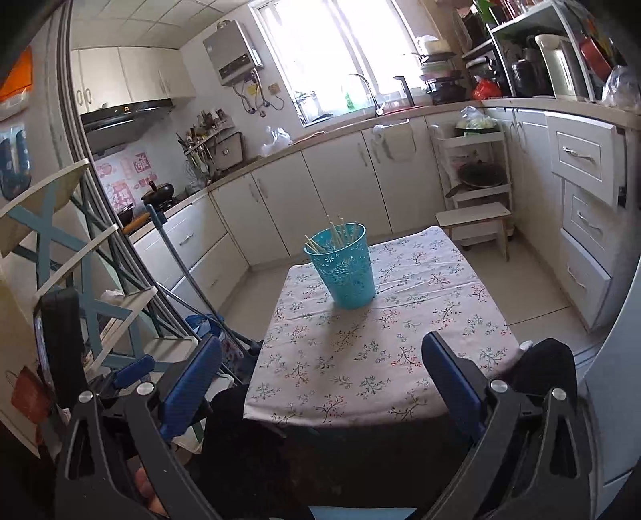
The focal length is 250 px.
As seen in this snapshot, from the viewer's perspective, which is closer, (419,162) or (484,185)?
(484,185)

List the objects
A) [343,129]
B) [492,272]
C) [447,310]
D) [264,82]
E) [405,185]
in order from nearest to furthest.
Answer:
[447,310]
[492,272]
[343,129]
[405,185]
[264,82]

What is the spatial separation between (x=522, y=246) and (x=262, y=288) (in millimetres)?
1654

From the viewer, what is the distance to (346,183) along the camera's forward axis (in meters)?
1.394

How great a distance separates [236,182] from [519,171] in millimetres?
1661

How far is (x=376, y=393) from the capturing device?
34.7cm

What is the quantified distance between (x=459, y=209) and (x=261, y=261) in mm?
1418

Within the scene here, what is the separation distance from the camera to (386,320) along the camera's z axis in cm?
48.0

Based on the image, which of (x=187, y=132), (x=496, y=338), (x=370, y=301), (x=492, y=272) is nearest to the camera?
(x=496, y=338)

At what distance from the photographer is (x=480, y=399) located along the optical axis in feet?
0.199

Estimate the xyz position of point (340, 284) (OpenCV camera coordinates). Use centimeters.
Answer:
(3.8, 3.4, 50.8)

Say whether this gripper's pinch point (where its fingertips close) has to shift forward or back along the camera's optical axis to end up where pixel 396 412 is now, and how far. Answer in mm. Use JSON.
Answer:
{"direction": "forward", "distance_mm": 181}

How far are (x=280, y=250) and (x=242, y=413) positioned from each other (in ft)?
4.737

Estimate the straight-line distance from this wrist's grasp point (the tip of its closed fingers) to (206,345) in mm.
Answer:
61

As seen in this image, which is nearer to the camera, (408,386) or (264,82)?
(408,386)

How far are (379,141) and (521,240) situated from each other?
3.110 feet

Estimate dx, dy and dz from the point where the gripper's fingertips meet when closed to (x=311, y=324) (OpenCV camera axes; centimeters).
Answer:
(-2.6, 9.2, 42.4)

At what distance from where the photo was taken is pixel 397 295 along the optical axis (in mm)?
531

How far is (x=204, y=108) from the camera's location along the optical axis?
166.7 cm

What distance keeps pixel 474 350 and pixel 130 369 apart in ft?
1.543

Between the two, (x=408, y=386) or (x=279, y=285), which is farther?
(x=279, y=285)

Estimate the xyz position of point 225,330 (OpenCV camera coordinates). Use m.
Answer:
(-0.348, 0.226, 0.826)

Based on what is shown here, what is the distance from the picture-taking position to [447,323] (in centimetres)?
40.6

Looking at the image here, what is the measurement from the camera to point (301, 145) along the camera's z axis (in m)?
1.306

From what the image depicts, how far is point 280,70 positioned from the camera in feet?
4.765

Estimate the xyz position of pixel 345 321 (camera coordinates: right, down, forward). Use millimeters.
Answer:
(51, 115, 524)

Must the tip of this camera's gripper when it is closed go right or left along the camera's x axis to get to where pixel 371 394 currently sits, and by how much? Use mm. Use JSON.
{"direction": "right", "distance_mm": 76}
